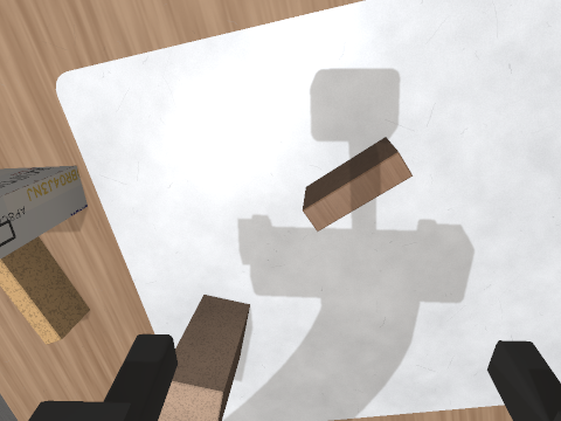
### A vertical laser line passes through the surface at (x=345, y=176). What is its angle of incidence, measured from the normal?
about 90°

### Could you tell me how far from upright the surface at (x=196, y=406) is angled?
about 90°

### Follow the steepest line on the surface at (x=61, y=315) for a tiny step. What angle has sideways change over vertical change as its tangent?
about 0°

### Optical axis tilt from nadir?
about 22°

